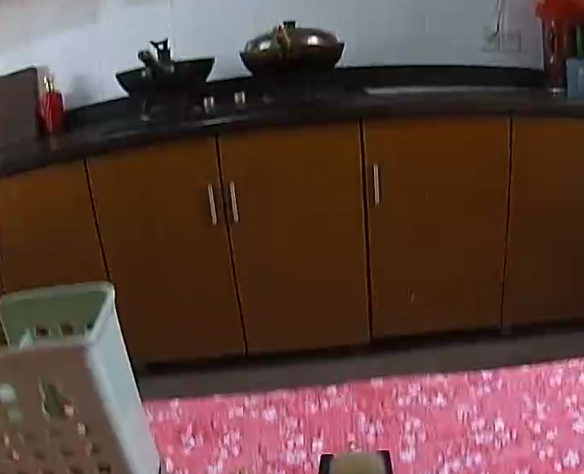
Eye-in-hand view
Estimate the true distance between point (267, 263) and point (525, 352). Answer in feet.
2.8 feet

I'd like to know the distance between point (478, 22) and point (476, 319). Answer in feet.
3.7 feet

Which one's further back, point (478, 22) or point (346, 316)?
Point (478, 22)

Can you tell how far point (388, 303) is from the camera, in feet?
5.0 feet

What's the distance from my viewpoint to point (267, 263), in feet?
4.8 feet

